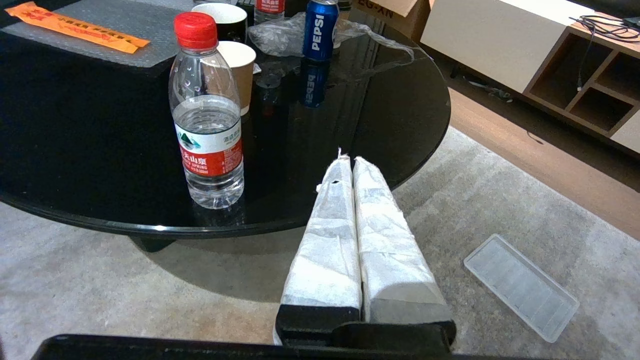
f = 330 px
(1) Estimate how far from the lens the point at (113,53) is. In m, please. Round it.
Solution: The camera is 0.58 meters from the point at (113,53).
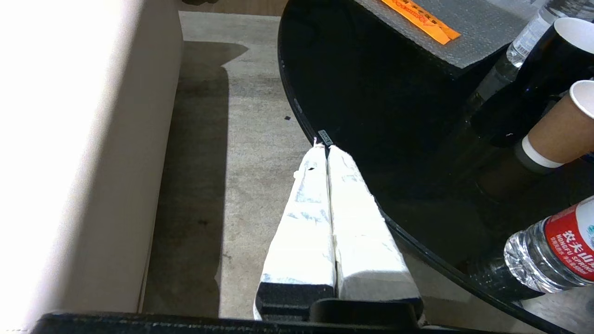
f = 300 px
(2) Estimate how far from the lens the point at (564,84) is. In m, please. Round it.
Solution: The camera is 0.43 meters from the point at (564,84).
